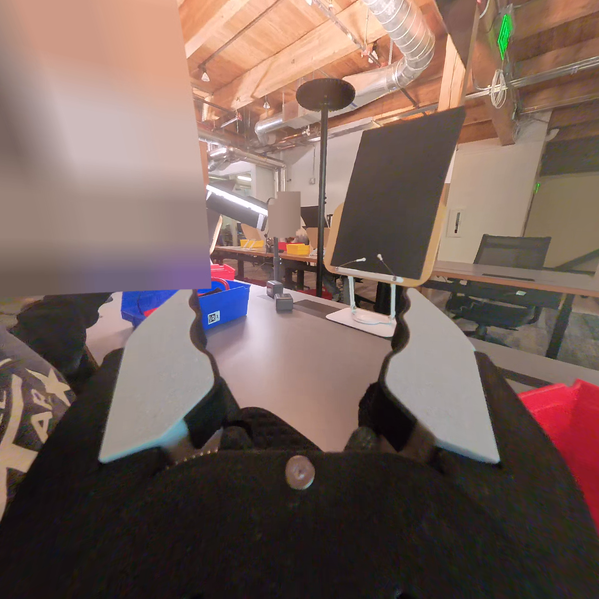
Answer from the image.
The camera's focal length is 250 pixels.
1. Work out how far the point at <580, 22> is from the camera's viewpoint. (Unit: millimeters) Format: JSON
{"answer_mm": 3007}
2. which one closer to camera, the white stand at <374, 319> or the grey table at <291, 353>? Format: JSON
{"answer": "grey table"}
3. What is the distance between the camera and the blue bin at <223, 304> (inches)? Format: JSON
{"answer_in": 28.6}
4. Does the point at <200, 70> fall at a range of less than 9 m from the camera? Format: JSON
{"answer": true}
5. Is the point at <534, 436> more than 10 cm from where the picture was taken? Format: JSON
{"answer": false}
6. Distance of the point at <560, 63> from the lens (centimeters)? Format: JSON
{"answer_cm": 346.5}
